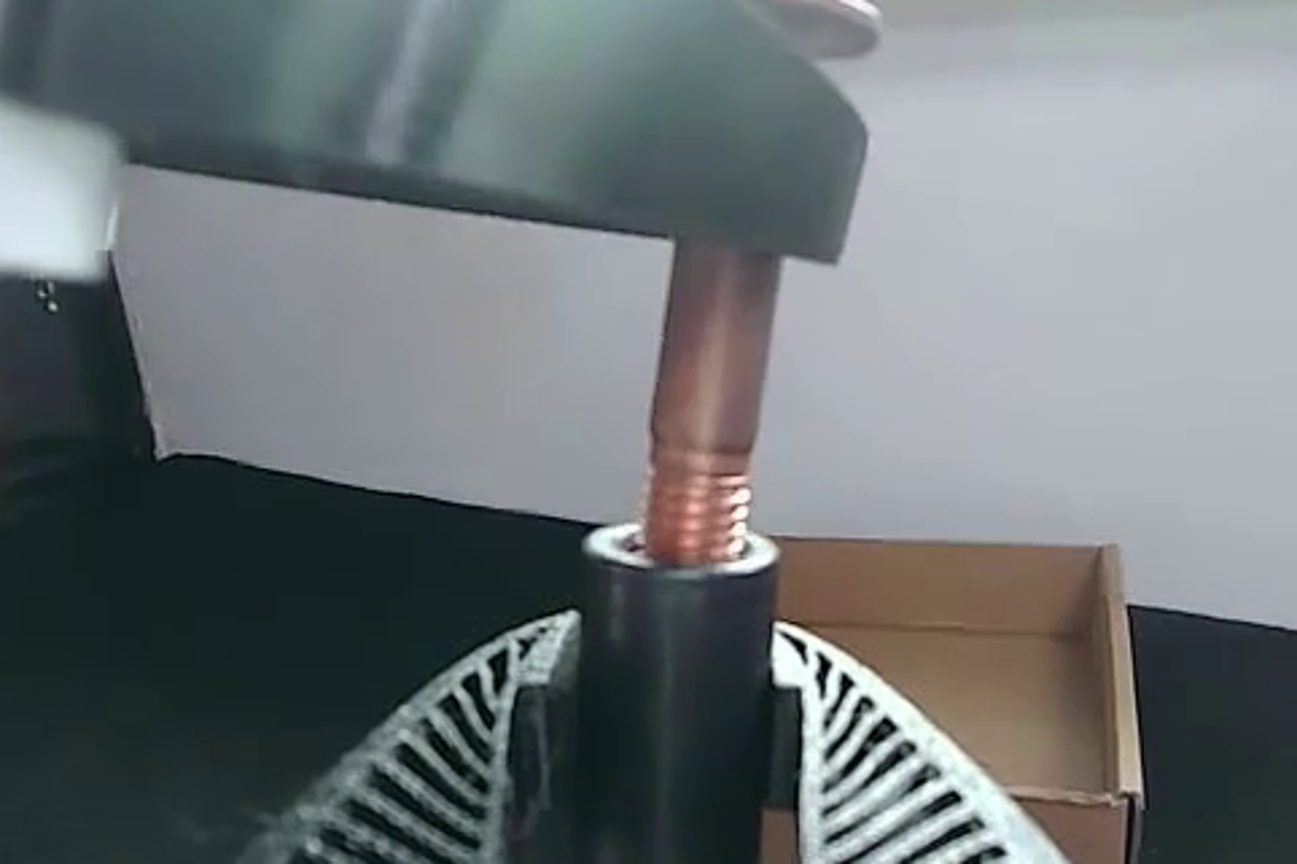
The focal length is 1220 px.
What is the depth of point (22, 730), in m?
0.509
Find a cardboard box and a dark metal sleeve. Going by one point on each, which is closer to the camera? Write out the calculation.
Cardboard box: at (999, 639), depth ≈ 47.0 cm
Dark metal sleeve: at (676, 633), depth ≈ 11.9 cm
Depths: 11.9 < 47.0
Closer: dark metal sleeve
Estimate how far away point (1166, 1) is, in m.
0.419
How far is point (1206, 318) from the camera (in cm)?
44.7
